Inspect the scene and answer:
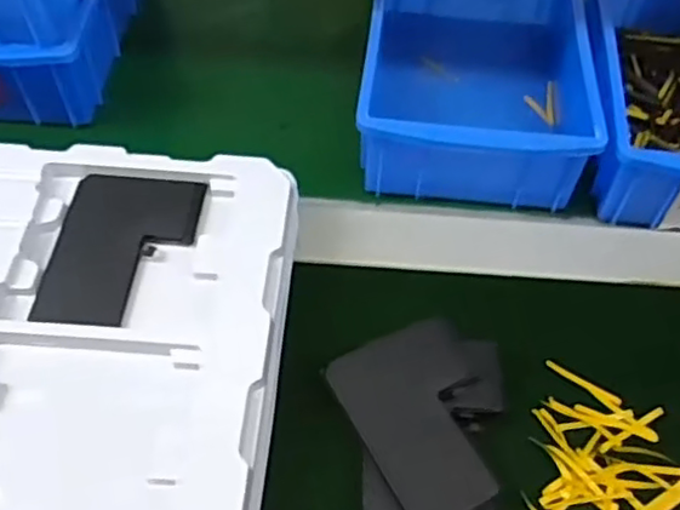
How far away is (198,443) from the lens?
307mm

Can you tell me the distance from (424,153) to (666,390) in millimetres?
174

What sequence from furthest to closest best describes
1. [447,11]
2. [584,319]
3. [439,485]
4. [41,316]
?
[447,11]
[584,319]
[41,316]
[439,485]

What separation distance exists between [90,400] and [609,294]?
0.267m

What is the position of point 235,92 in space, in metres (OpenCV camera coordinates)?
(-0.081, -0.126, 0.574)

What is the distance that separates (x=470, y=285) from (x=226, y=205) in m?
0.134

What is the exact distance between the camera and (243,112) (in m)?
0.570

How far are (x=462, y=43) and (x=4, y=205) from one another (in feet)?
1.042

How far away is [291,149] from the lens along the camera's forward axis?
0.561m

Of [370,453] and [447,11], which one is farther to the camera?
[447,11]

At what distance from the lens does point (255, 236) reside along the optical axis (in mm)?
363

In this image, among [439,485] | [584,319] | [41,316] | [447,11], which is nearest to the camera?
[439,485]

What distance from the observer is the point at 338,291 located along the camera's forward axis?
1.274 ft

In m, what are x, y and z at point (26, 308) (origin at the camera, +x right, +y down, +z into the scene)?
(-0.144, 0.025, 0.346)

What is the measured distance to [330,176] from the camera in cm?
55.5

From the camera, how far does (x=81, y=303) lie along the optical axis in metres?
0.350

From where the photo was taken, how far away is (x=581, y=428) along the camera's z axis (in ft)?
1.130

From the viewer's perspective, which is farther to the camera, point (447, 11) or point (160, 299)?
point (447, 11)

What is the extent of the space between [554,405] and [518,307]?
0.054 metres

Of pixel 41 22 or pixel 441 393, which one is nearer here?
pixel 441 393

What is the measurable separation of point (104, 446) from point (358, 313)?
0.444 feet

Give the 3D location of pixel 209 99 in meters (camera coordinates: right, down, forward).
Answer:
(-0.101, -0.120, 0.573)

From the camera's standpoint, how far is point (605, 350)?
1.216 ft
